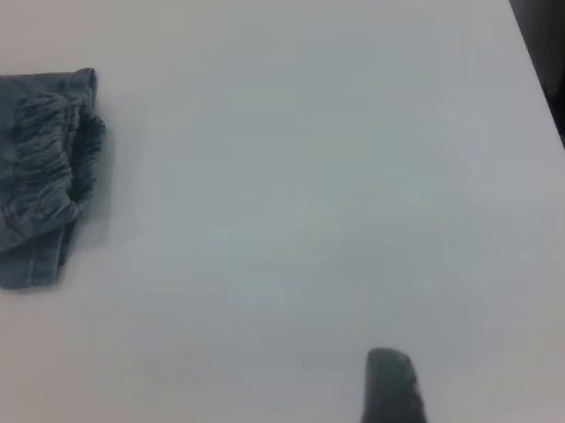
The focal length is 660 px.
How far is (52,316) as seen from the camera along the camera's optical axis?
16.60 inches

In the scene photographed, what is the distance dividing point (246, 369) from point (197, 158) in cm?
16.7

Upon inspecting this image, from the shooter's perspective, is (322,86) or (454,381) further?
(322,86)

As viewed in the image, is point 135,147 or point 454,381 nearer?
point 454,381

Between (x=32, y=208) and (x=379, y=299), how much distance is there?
224mm

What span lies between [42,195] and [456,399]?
0.279 metres

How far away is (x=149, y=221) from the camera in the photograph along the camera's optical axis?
1.479ft

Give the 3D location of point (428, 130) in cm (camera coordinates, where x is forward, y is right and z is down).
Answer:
(45.5, 10.1, -5.7)

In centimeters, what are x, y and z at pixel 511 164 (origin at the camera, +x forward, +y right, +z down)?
(42.9, 14.9, -3.1)

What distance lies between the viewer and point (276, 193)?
44.7 cm

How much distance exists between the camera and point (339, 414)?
1.172 ft

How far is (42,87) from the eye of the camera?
502mm

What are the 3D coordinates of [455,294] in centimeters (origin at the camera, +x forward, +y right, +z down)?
(38.6, 10.2, 4.9)

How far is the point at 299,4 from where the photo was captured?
55.0 cm

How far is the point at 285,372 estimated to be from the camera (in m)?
0.376

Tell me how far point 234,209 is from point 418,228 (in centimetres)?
12.3

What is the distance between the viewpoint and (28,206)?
1.381ft

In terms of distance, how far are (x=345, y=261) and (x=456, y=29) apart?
219 mm

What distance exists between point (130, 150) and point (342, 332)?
21.5 centimetres

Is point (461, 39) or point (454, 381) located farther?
point (461, 39)

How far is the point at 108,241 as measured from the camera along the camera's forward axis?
0.447m
